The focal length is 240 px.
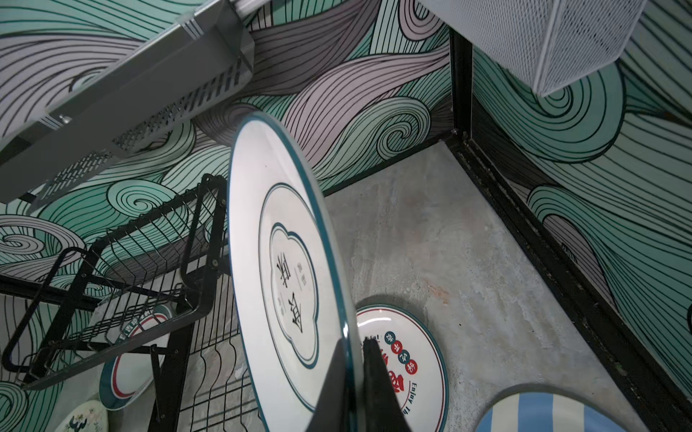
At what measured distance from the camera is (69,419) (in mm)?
530

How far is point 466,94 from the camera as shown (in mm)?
525

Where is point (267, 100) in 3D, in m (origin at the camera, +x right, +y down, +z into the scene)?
(-0.168, -0.208, 0.478)

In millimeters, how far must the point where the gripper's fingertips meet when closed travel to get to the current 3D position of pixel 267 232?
106

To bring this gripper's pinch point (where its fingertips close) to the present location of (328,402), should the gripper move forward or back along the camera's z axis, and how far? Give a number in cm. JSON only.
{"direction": "back", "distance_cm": 3.0}

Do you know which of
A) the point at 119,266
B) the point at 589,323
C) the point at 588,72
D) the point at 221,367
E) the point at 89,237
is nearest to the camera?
the point at 588,72

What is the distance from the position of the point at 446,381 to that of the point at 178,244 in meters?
0.727

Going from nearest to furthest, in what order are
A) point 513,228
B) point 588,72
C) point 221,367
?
point 588,72
point 513,228
point 221,367

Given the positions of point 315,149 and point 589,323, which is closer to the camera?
point 589,323

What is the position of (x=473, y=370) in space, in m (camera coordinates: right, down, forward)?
(0.174, 0.209, 0.348)

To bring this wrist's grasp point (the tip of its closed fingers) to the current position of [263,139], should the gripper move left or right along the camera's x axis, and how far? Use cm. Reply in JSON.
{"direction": "left", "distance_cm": 5.0}

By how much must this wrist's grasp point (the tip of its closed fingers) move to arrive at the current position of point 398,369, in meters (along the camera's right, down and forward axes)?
(0.071, 0.174, 0.281)

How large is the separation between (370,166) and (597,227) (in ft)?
1.482

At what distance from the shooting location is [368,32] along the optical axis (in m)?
0.431

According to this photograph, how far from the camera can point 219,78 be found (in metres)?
0.293

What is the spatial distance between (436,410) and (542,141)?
15.44 inches

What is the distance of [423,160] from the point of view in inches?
22.67

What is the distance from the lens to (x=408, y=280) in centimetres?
44.4

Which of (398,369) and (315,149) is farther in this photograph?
(315,149)

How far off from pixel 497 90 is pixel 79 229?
95.0cm

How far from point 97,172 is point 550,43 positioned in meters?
0.523

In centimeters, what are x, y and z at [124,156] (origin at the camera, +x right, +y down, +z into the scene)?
(-30.8, -7.2, 32.6)

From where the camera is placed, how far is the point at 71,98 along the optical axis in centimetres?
36.5

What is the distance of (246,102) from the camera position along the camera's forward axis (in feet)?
1.546

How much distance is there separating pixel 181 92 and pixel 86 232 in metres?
0.566

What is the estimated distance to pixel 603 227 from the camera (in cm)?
31.1

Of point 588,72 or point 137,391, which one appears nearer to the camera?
point 588,72
